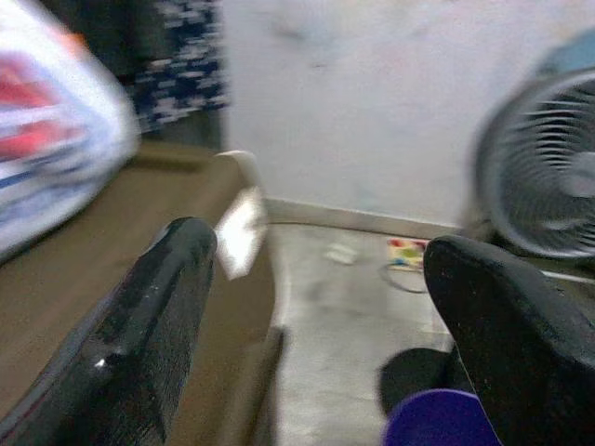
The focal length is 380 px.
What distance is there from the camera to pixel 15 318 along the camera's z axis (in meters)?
0.23

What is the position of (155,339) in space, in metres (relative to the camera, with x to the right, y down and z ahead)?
(-0.024, 0.019, 0.062)

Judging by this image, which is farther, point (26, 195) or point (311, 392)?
point (311, 392)

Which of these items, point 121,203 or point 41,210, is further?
point 121,203

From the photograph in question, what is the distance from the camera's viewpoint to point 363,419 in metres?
0.90

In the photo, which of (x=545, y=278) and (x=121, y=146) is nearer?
(x=545, y=278)

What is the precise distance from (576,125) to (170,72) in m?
0.86

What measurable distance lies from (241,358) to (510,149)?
43.9 centimetres

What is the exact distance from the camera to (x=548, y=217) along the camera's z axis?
21.38 inches

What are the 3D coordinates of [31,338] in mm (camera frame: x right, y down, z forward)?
(-154, 66, 216)

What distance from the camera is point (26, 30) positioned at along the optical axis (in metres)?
0.29

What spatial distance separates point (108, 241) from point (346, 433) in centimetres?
78.4

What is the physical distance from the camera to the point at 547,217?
1.782 ft

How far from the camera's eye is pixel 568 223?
540 mm

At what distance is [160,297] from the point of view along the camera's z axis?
0.214ft

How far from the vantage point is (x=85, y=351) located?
56mm

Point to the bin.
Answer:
[438,424]

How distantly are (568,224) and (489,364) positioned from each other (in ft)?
1.91
